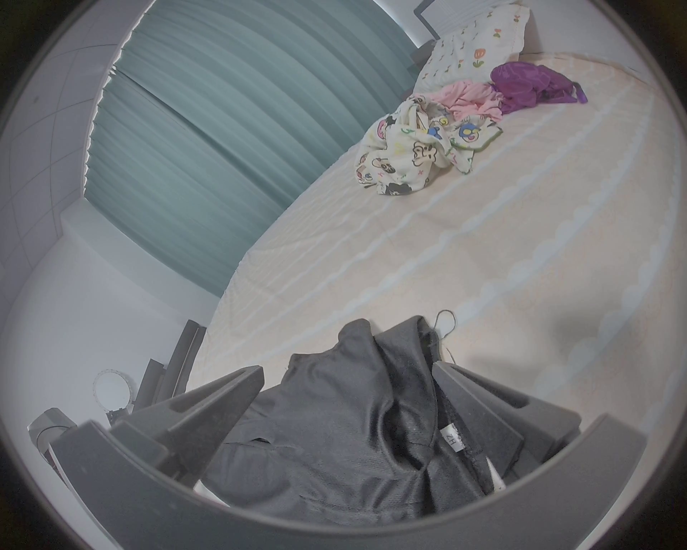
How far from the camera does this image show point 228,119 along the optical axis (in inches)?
38.86

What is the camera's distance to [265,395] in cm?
23.9

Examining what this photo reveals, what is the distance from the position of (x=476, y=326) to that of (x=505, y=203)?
0.134 metres

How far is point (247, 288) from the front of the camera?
689mm

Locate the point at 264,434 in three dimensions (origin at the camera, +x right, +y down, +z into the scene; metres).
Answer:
(-0.102, 0.207, 0.183)

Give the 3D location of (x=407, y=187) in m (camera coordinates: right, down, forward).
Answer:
(0.103, -0.140, 0.272)

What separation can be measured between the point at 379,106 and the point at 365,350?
1584mm

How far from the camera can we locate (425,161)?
0.730 feet

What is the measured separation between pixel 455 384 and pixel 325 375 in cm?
14.6

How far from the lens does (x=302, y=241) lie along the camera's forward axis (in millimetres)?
506

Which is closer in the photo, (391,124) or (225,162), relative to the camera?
(391,124)

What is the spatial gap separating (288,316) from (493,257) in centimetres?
31.5

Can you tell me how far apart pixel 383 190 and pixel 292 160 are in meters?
1.297

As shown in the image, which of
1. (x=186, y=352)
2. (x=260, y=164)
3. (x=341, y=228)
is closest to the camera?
(x=341, y=228)

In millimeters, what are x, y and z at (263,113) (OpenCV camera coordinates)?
(-572, -1166, 1009)

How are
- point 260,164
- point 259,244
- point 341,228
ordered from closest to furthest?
point 341,228
point 259,244
point 260,164

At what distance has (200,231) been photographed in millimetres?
1609

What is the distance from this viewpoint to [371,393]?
5.24 inches

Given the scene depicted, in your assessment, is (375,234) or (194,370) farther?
(194,370)

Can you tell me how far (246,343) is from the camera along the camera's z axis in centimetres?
40.1

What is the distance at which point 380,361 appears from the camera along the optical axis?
149mm

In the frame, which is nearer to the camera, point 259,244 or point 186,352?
point 259,244

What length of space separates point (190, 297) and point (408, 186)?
9.000 ft
